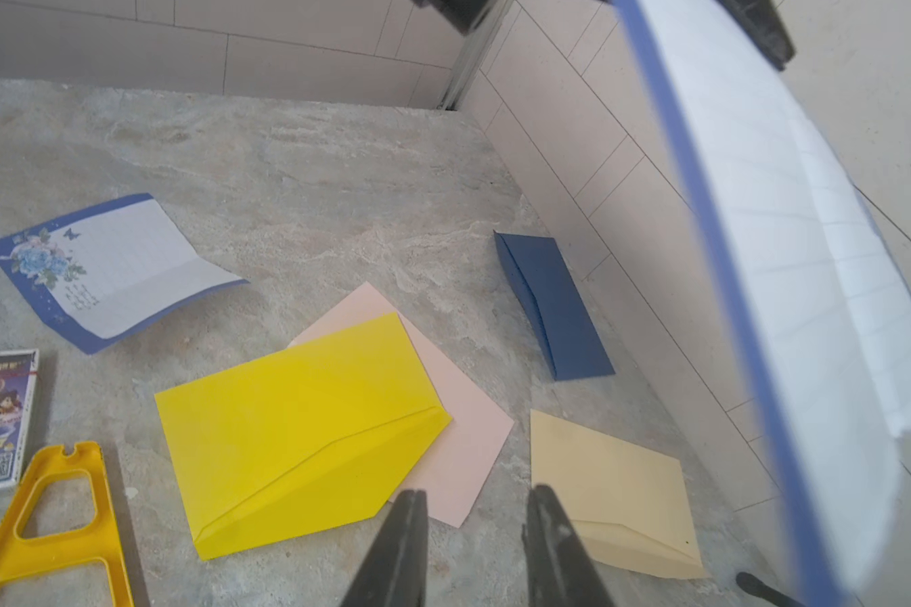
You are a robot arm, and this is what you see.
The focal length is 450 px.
Q: From the image, estimate how long the navy envelope at pixel (530, 258) really is. Use inches.
A: ~8.5 inches
Q: Is the yellow envelope at pixel (300, 432) or the yellow plastic triangle at pixel (16, 556) the nearer one?
A: The yellow plastic triangle
Q: Estimate how far from the lens the navy envelope at pixel (530, 258) is. Use inches.
A: ~26.9 inches
